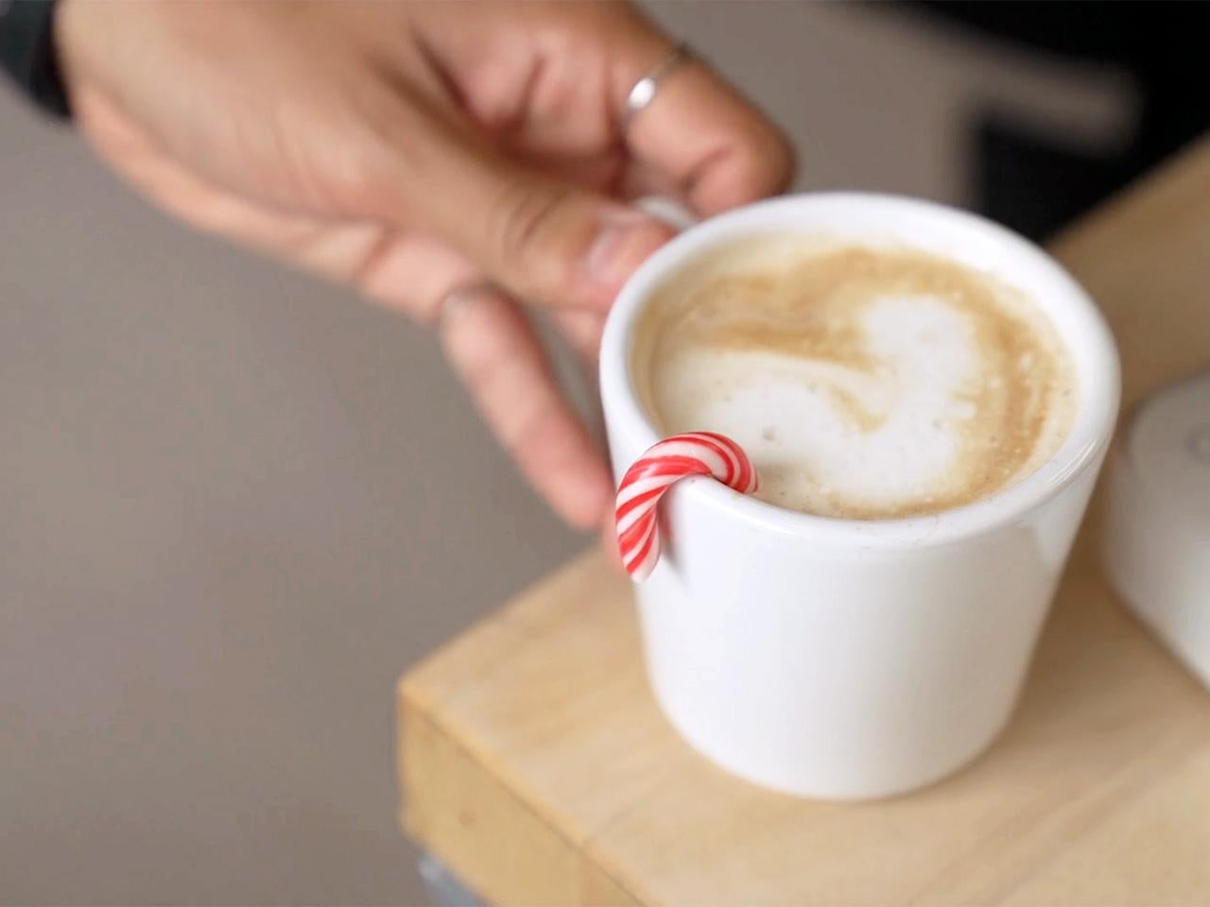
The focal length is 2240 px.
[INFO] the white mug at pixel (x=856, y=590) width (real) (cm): 9.5
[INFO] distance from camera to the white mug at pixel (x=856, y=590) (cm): 33.2
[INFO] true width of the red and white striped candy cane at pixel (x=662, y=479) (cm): 2.2
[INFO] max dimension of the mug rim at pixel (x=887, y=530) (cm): 8.0
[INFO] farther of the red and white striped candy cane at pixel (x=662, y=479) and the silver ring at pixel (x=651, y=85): silver ring
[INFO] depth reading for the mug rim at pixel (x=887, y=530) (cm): 32.6
